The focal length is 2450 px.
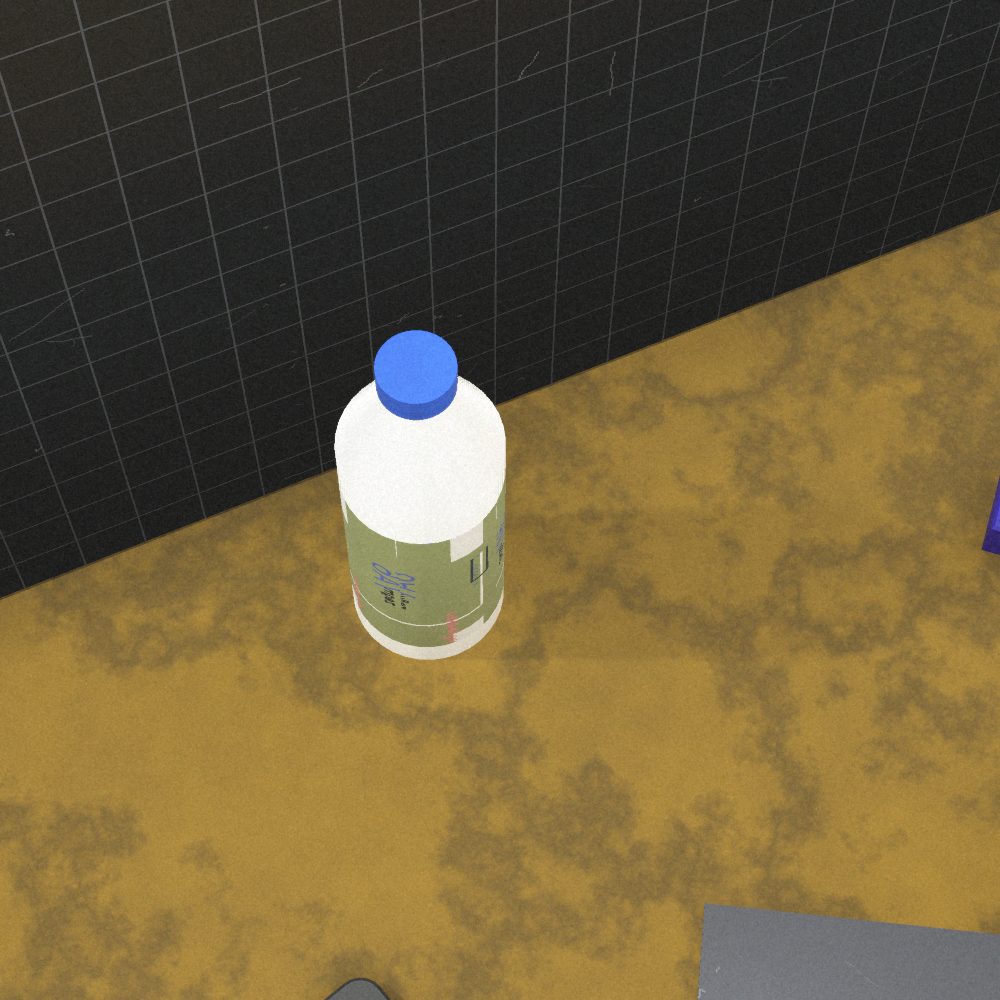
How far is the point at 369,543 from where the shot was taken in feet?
3.145

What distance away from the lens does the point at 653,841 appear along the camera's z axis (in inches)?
40.12

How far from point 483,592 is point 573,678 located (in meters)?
0.066

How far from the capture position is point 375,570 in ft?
3.216

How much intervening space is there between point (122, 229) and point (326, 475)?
5.51 inches

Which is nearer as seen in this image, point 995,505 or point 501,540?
point 501,540

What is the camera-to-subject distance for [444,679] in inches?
41.30

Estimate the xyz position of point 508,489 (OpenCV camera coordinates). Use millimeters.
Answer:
(4, -5, 1087)

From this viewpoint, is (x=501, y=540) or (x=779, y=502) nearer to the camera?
(x=501, y=540)

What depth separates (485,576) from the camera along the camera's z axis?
0.999 m

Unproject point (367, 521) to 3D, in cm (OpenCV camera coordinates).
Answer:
(-5.1, 0.8, 94.0)

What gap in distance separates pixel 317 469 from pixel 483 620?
0.332 meters

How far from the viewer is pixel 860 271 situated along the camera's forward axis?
113.5 centimetres

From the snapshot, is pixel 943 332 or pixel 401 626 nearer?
pixel 401 626

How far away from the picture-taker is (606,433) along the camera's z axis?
1099mm

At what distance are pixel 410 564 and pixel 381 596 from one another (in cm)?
4.6

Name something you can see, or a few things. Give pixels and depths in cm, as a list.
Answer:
- bottle [423, 501]: 91.7 cm

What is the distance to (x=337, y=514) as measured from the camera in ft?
3.549
